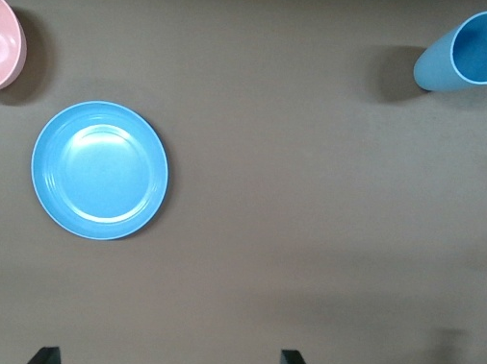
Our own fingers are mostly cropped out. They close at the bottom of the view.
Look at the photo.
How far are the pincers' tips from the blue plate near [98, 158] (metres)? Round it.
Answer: 0.43 metres.
